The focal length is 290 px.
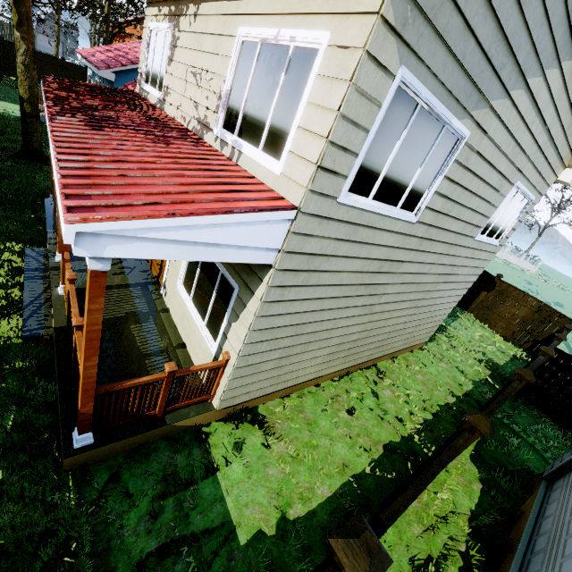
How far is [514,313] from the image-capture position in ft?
46.5

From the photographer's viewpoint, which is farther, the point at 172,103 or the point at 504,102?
the point at 172,103

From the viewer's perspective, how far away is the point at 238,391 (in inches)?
187

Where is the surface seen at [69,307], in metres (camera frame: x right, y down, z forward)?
(-3.58, 0.35, 4.73)

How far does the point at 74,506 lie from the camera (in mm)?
3287

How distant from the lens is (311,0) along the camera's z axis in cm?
294

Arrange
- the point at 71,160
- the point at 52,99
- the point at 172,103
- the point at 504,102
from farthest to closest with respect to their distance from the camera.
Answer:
the point at 172,103
the point at 52,99
the point at 504,102
the point at 71,160

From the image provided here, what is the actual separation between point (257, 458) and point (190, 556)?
4.90 feet

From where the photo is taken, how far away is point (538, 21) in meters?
3.49

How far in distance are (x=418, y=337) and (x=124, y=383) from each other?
8317 mm

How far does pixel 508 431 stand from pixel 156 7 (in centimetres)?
1385

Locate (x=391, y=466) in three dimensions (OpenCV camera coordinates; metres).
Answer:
(2.03, 3.47, 5.48)

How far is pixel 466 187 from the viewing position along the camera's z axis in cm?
496

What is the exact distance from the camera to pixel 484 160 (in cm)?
479

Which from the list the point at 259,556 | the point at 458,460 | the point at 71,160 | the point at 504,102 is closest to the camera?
the point at 71,160

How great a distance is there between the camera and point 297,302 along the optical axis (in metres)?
4.18

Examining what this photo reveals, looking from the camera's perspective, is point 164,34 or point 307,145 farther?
point 164,34

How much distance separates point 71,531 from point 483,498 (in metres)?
6.91

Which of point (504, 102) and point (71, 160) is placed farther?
point (504, 102)

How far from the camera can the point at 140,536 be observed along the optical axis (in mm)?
3373

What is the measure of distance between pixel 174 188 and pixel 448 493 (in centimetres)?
684

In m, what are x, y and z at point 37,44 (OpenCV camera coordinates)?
(-40.01, -38.86, 45.97)

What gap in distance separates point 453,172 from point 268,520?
580 cm
